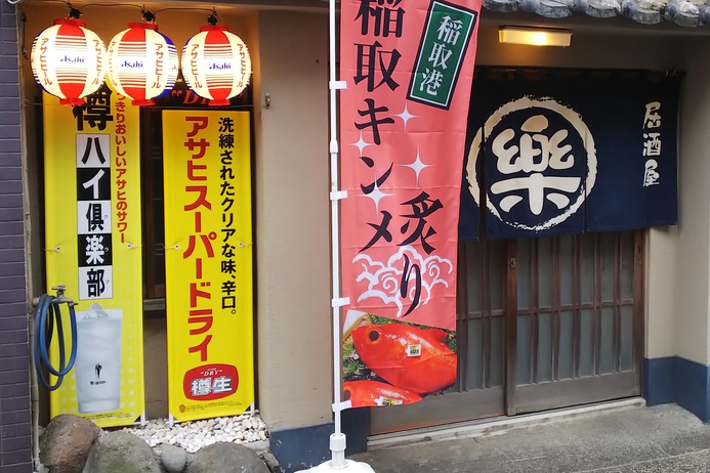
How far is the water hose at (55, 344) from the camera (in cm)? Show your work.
Opposite edges: (55, 287), (55, 390)
Actual size ≈ 38.8 cm
Size in the image = 390 - 287 = 103 px
Focal length ≈ 850 px
Depth = focal length × actual size / size in the image = 850 × 38.8 / 103 = 320.2 cm
